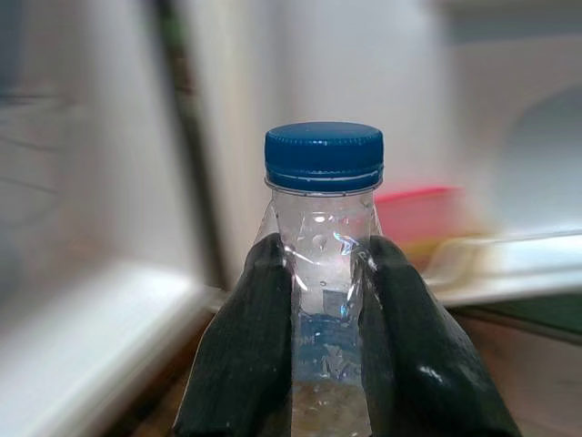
1. Say the depth of point <117, 410>. Answer in inches. Format: JSON
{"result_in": 11.4}
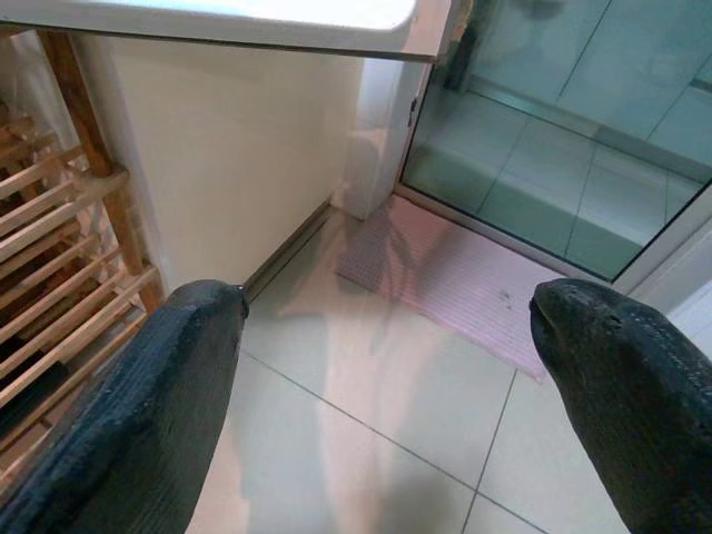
2. Say the depth of point <606, 413>. Answer in inches. Format: JSON
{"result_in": 3.0}
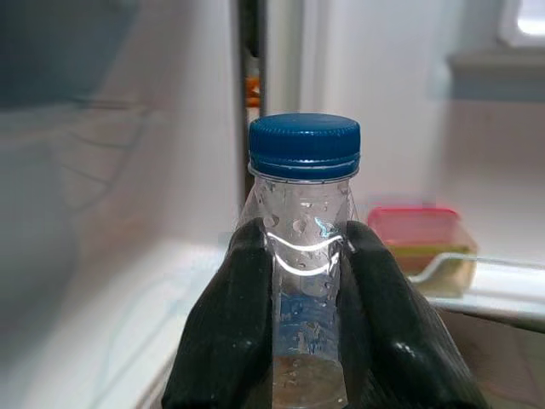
3. Say the depth of point <226, 111>. Answer in inches. Format: JSON
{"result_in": 14.8}
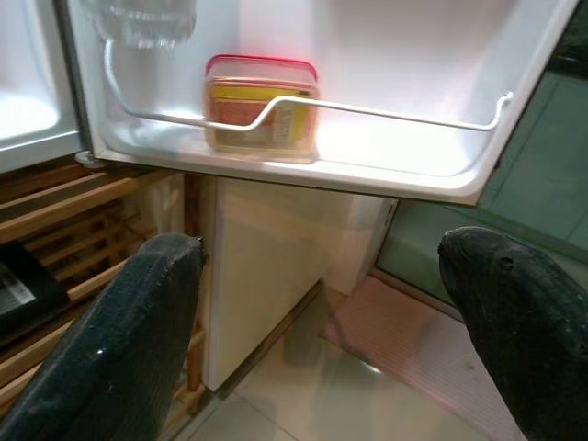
4. Say the depth of point <175, 71>. Answer in inches. Format: JSON
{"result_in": 12.6}
